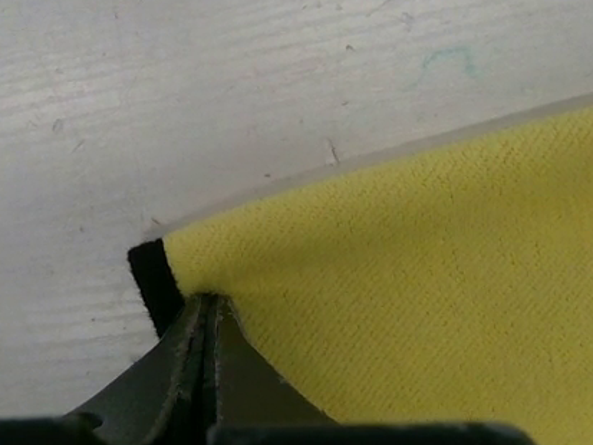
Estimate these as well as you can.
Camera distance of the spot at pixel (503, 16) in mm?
143
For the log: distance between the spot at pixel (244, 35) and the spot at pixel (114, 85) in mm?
36
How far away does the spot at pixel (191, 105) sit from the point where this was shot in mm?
143
